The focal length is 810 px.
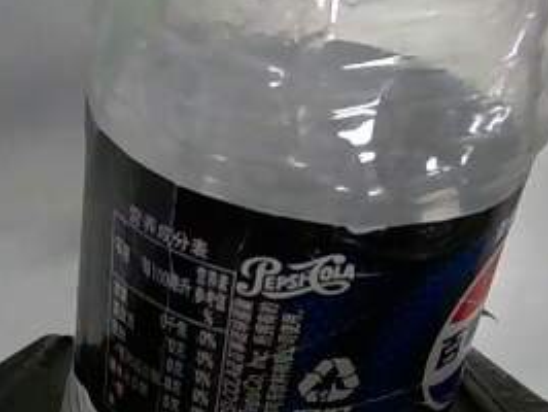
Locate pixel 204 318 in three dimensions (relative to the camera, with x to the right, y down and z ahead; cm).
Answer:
(-0.8, 1.4, 9.9)

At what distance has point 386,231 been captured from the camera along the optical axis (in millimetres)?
94

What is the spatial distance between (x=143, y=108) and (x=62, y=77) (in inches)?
3.07

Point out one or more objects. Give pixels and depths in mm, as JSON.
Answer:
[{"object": "dark Pepsi label", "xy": [289, 347], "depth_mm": 99}]

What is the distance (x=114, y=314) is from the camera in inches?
4.18

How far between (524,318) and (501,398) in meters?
0.148

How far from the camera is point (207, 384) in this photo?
10.2cm

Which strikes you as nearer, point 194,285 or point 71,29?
point 194,285

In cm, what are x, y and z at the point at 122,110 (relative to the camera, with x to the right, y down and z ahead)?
(-1.8, -1.1, 9.9)

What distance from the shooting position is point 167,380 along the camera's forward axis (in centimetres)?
10.4

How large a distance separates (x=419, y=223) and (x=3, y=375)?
6.6cm

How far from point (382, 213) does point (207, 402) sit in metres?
0.034

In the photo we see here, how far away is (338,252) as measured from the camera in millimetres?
94

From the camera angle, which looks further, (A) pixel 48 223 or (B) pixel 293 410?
(A) pixel 48 223

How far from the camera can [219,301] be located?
0.097 metres

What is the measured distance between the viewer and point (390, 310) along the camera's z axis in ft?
0.327

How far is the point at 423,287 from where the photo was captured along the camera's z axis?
0.100 meters
